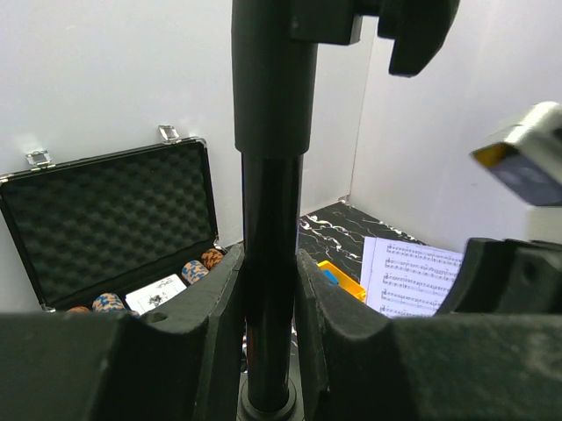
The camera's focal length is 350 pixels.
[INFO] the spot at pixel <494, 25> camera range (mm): 564
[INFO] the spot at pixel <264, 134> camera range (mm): 91
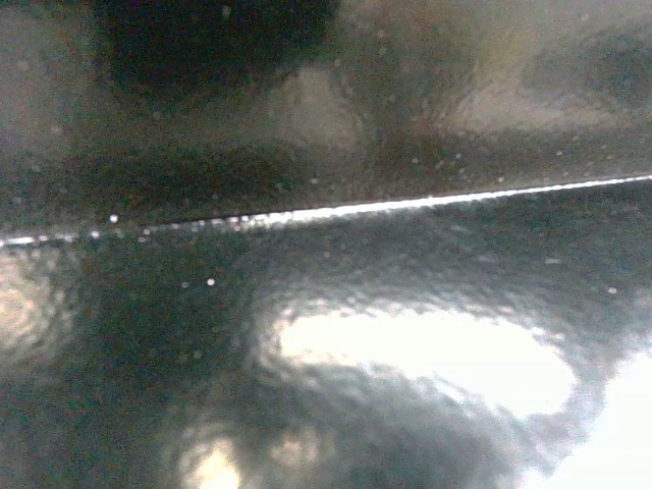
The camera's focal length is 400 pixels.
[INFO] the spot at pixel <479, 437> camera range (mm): 28
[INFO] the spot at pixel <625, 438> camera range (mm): 30
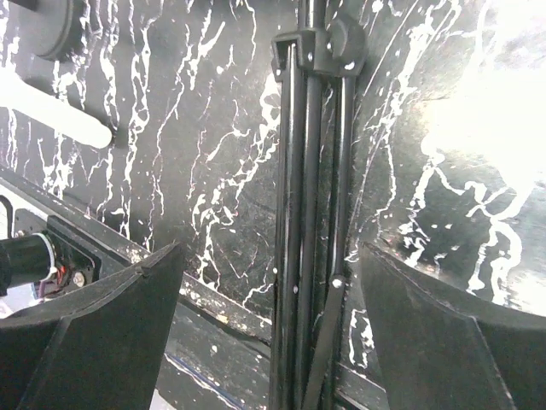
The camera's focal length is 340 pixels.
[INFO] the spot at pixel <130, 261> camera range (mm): 382
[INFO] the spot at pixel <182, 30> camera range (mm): 308
